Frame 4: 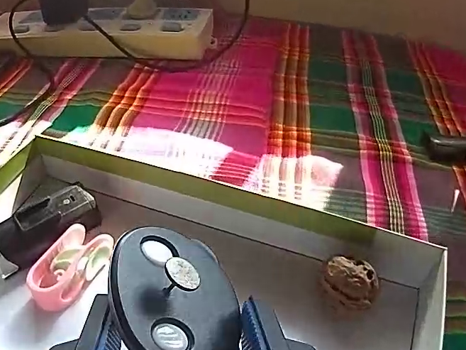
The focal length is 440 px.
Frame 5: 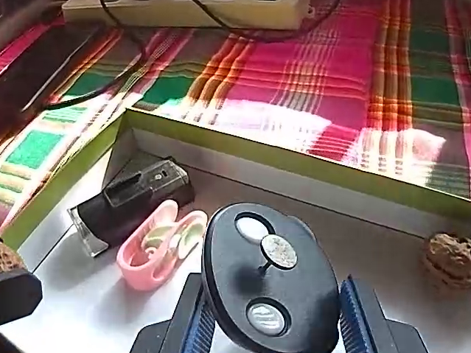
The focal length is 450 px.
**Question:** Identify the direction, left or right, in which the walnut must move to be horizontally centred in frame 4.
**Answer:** left

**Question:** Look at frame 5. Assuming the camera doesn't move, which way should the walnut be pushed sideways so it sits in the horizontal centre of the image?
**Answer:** left

